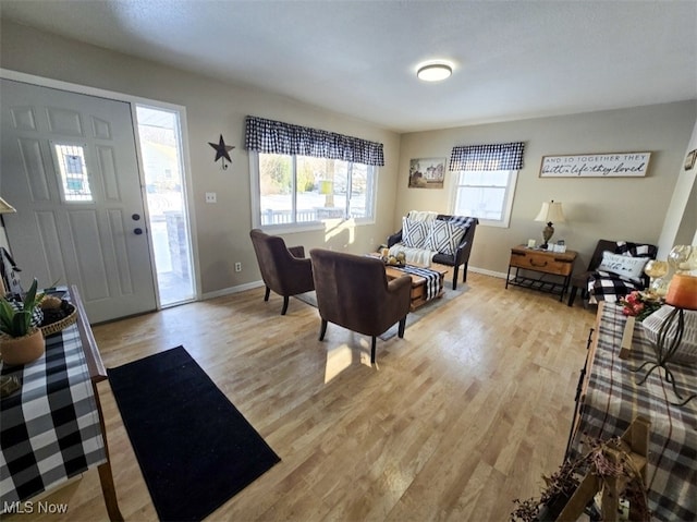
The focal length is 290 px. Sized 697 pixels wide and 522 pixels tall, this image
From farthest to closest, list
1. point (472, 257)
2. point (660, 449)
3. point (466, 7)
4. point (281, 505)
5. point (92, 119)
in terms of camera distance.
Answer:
point (472, 257) > point (92, 119) > point (466, 7) > point (281, 505) > point (660, 449)

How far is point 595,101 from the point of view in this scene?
321cm

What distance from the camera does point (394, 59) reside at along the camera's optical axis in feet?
7.72

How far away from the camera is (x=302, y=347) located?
2447 millimetres

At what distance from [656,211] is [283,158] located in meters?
4.56

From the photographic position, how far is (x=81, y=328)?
4.31 ft

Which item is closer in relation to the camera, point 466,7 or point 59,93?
point 466,7

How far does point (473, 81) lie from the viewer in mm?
2742

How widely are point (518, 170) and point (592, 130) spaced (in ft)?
2.93

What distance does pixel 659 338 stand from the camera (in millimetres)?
1101

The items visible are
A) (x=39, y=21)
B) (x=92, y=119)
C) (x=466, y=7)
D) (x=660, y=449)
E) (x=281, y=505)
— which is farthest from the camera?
(x=92, y=119)

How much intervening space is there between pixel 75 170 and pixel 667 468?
3817 mm

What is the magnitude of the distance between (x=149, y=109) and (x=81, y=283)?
1.74 m

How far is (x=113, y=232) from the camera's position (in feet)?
8.70

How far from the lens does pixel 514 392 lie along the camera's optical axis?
198 cm

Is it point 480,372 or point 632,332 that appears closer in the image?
point 632,332

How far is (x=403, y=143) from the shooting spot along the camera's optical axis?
5.50 m

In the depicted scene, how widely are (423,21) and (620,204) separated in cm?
346

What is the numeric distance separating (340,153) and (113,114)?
2.75 m

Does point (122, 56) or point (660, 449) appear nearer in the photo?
point (660, 449)

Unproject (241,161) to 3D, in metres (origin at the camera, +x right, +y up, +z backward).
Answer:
(-1.26, 1.17, -3.36)

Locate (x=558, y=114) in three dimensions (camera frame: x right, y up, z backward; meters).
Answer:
(2.77, 1.93, -3.77)

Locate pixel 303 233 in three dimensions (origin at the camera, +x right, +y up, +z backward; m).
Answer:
(-0.67, 0.40, -4.23)
